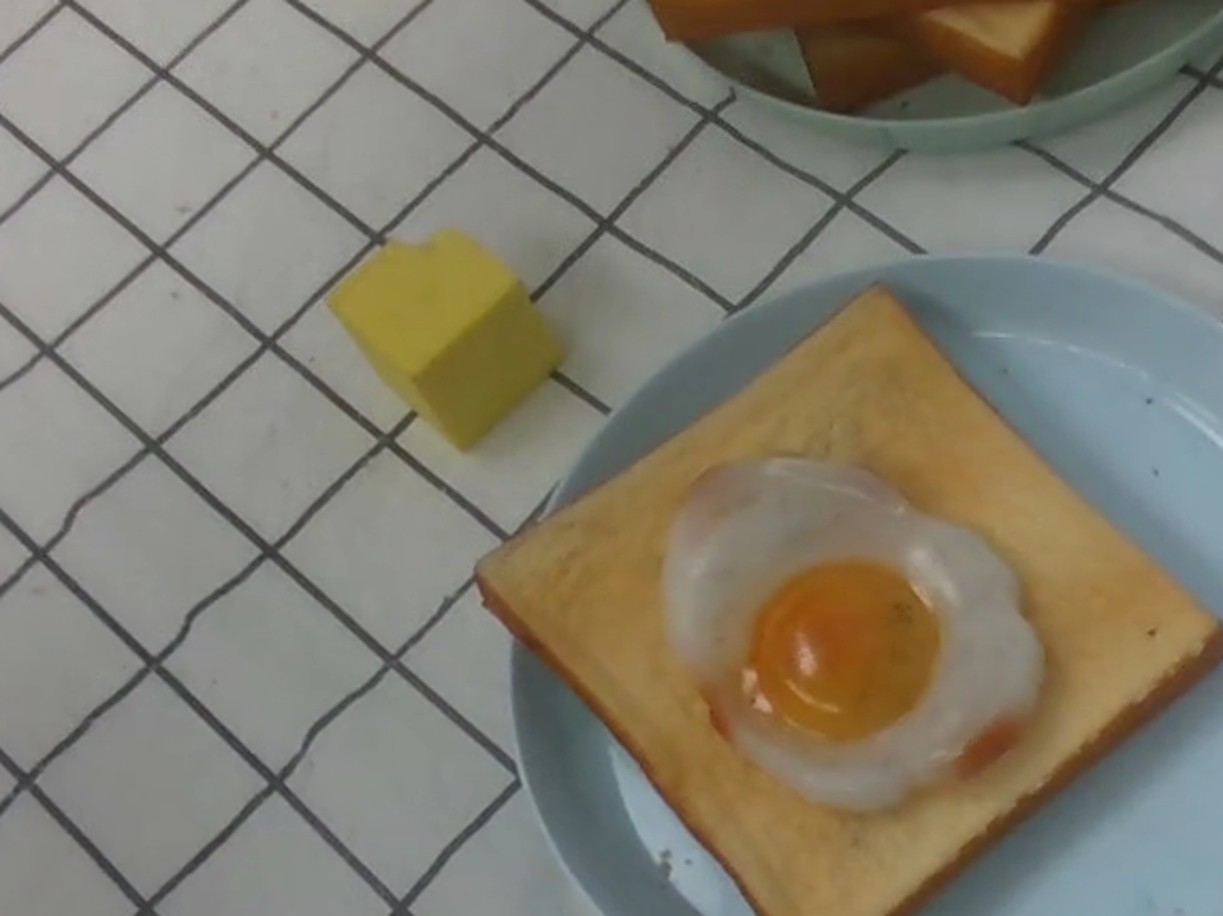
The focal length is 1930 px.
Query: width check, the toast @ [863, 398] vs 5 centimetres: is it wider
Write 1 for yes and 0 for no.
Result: 1
